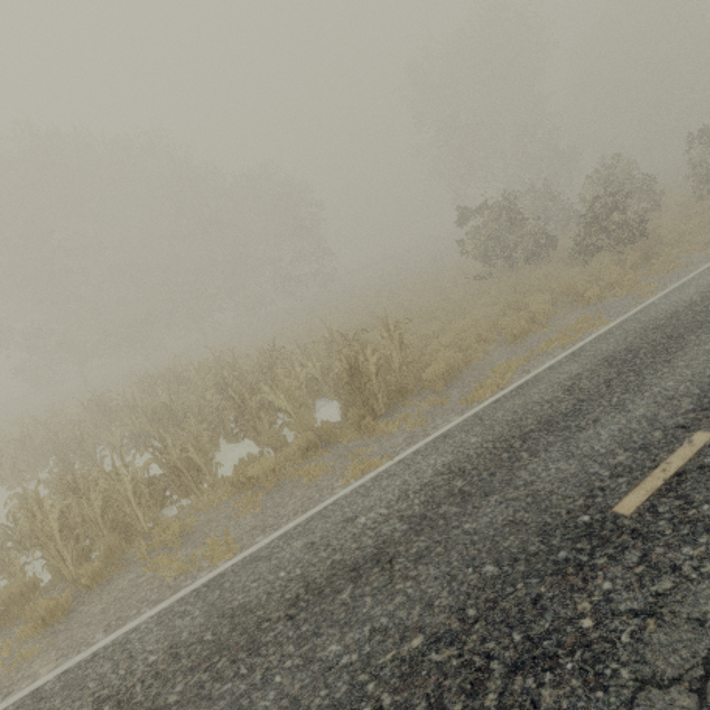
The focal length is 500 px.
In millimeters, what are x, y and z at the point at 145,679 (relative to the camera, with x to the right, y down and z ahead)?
(-2122, 3267, 4895)

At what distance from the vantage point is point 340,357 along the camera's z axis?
11581 millimetres

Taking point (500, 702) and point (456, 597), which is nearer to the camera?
point (500, 702)

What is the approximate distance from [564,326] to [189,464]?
932 cm

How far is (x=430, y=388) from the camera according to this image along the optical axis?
37.3ft

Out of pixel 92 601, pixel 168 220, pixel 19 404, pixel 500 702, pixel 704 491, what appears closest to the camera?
pixel 500 702

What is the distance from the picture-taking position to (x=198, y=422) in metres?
12.5

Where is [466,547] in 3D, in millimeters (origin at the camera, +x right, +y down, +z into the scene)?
(1143, 2006, 5251)

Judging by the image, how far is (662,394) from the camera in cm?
706

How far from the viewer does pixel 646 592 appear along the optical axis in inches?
159

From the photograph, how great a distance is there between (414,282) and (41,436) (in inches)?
807

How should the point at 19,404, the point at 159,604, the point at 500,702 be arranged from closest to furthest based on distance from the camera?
the point at 500,702
the point at 159,604
the point at 19,404

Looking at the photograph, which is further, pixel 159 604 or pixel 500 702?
pixel 159 604

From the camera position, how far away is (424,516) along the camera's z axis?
609 cm

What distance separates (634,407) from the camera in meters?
6.98

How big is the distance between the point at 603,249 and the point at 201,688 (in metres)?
20.2

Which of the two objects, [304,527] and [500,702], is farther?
[304,527]

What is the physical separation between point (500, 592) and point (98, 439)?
53.7 feet
